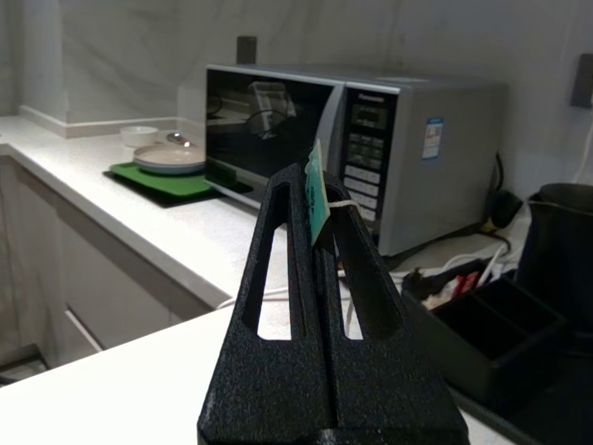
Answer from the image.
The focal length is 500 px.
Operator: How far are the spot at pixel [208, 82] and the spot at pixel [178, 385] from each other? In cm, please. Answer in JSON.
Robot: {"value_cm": 65}
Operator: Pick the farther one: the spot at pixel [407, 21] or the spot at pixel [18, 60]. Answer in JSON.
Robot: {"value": "spot at pixel [18, 60]"}
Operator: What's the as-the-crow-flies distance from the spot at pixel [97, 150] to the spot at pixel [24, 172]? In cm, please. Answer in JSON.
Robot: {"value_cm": 25}
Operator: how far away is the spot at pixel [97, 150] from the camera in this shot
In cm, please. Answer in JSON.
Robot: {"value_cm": 140}
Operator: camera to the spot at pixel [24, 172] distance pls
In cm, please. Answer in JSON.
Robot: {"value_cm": 143}
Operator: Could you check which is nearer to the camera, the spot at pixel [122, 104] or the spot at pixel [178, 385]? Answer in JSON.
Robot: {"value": "spot at pixel [178, 385]"}
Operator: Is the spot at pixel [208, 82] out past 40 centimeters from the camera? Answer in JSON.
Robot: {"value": true}
